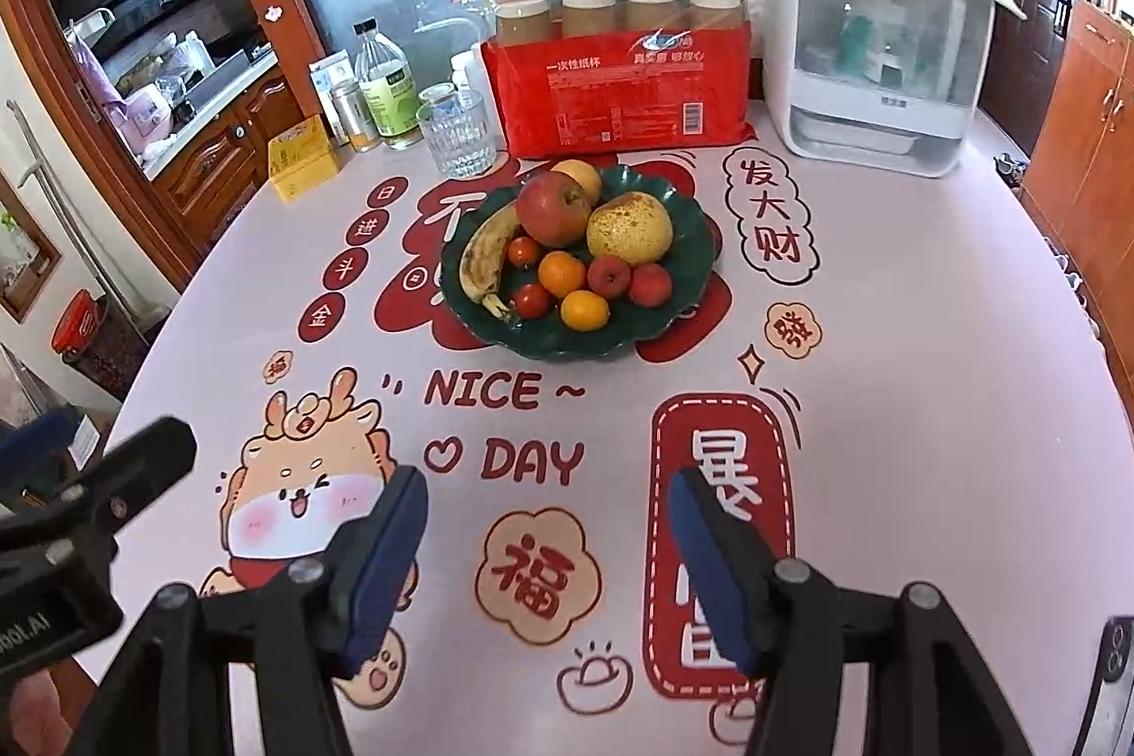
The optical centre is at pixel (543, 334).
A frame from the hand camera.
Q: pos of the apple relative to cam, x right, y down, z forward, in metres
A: (0.006, -0.112, 0.377)
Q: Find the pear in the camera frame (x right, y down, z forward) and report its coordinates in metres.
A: (0.062, -0.088, 0.355)
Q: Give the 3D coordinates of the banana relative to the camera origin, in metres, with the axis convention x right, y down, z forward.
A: (-0.049, -0.073, 0.391)
